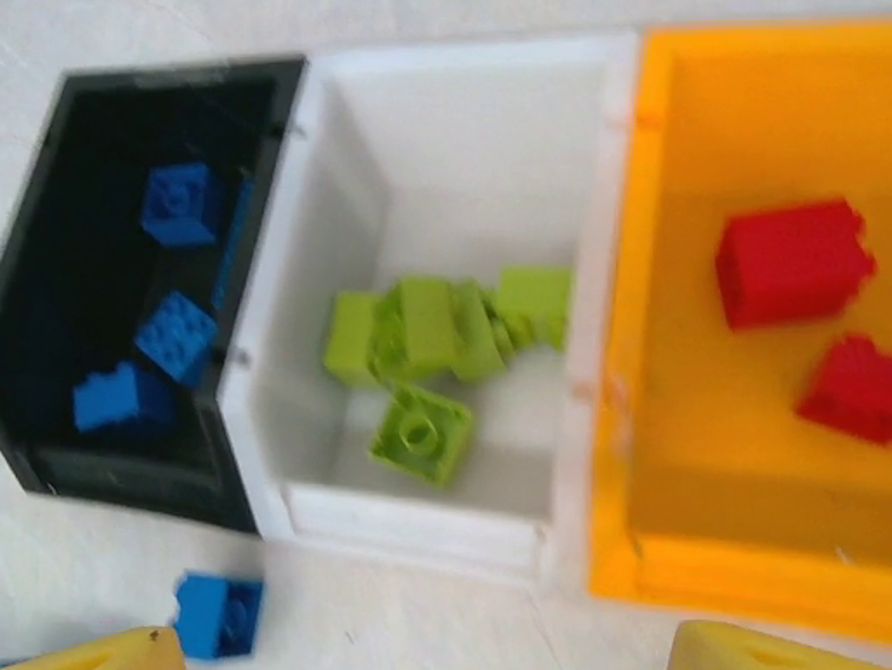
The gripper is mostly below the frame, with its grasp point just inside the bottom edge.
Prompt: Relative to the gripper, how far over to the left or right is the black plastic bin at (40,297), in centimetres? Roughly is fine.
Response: Left: 16 centimetres.

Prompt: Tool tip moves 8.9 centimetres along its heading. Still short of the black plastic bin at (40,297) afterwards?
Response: Yes.

